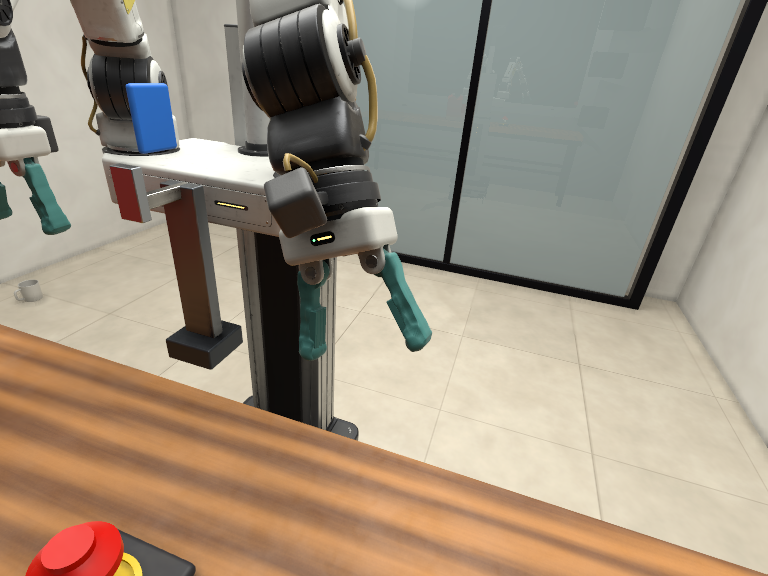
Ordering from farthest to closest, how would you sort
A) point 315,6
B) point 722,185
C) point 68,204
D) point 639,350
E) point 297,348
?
point 68,204 > point 722,185 > point 639,350 > point 297,348 > point 315,6

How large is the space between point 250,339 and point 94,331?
1415 mm

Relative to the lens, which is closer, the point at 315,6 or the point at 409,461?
the point at 315,6

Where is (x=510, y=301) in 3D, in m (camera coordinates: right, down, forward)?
(0.812, 0.087, 2.642)

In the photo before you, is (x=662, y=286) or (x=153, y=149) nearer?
(x=153, y=149)

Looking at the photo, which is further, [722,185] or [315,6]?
[722,185]

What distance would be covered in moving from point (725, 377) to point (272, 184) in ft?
8.59

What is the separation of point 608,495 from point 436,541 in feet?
4.20

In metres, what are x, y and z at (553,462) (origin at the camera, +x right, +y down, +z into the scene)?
(0.634, 0.653, 1.540)

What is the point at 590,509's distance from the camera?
137.9 cm

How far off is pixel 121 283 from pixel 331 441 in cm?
244.5

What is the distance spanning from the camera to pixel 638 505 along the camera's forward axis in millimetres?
1406

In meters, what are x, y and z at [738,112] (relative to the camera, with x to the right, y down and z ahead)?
(1.967, -0.974, 2.283)

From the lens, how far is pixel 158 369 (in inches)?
72.27

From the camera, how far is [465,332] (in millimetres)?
2283

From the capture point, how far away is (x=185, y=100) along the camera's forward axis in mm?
3356

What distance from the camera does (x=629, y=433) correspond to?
1698 mm

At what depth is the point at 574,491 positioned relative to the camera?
143.6 cm

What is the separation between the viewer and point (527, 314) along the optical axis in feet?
8.23

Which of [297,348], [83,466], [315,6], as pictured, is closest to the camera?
[315,6]

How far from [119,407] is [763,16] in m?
3.17

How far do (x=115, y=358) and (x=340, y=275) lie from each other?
53.87 inches

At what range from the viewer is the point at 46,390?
0.63 m
